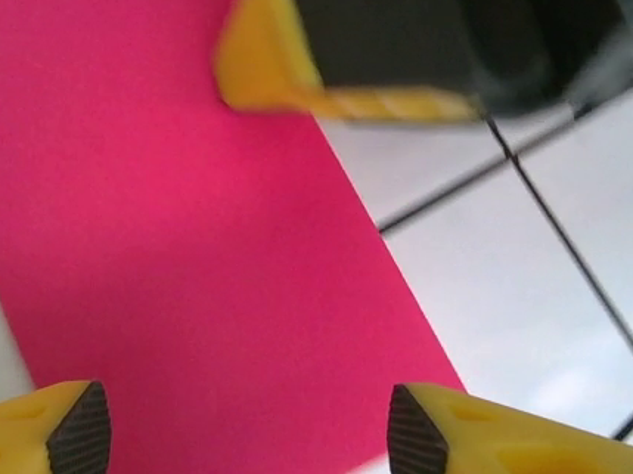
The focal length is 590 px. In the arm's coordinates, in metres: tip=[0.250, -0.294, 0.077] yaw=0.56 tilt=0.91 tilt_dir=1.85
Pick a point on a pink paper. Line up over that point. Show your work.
Pink paper: at (182, 251)
Spot straight below the gripper: (160, 422)
Gap right in the picture ≈ 0.004 m
Gap up in the picture ≈ 0.047 m
Picture right, in the arm's axes = (cos(yaw), sin(yaw)) = (cos(0.56), sin(0.56)) = (0.847, 0.531)
Picture up, in the arm's axes = (-sin(yaw), cos(yaw)) = (-0.531, 0.847)
Move = gap right × picture right + gap up × picture up = 0.004 × (0.847, 0.531) + 0.047 × (-0.531, 0.847) = (-0.022, 0.042) m
Goal = tip + move = (0.250, -0.294) + (-0.022, 0.042) = (0.228, -0.252) m
Distance to move = √((-0.022)² + 0.042²) = 0.047 m
Lined up already (within 0.02 m)? 0.047 ≥ 0.02, so no
